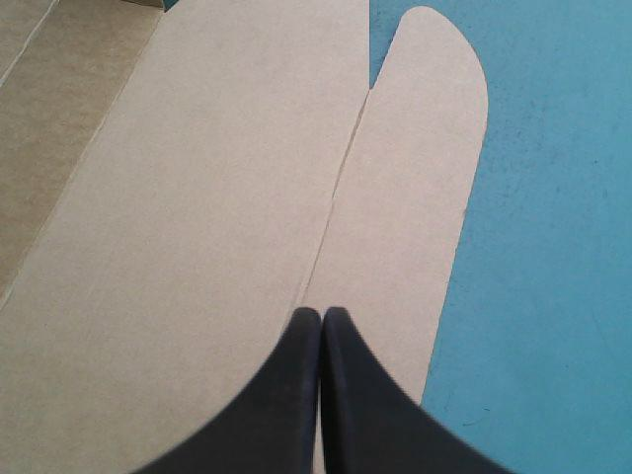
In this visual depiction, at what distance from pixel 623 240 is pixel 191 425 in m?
0.342

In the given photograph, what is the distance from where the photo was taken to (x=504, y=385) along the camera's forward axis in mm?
335

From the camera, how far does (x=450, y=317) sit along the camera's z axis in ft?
1.143

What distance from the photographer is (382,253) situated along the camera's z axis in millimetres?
360

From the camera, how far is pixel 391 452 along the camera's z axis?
6.4 centimetres

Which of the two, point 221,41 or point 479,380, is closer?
point 479,380

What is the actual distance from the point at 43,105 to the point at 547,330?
0.412 meters

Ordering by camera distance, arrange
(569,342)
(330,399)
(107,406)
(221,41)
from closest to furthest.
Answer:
(330,399), (107,406), (569,342), (221,41)

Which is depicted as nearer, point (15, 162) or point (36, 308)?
point (36, 308)

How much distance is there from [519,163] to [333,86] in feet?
0.538

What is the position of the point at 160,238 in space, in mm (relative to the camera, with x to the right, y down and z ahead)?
(-111, 18, 351)

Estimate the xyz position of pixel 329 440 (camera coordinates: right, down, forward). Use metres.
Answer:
(0.003, 0.044, 0.094)

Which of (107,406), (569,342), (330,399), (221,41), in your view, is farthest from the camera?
(221,41)

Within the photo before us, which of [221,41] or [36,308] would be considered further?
[221,41]

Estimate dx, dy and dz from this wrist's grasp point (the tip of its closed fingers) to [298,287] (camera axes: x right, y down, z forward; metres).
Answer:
(-0.013, 0.020, 0.224)

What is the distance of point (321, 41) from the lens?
0.422m

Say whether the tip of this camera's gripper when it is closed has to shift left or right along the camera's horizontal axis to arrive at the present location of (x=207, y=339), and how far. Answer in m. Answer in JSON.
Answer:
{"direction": "left", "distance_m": 0.073}

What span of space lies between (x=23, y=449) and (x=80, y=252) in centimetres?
12.6

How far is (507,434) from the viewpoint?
0.325m

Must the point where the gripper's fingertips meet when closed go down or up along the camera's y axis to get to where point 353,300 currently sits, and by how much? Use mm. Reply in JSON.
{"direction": "down", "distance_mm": 30}

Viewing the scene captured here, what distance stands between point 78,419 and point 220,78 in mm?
267

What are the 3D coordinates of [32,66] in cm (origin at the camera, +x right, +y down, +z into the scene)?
(-22.5, -11.7, 39.2)

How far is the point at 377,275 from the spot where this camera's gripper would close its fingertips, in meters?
0.237

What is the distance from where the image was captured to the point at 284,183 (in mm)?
374

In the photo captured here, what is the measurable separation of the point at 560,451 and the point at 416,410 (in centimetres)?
31.3

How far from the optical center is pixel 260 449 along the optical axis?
6.4 centimetres

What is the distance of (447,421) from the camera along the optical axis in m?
0.325
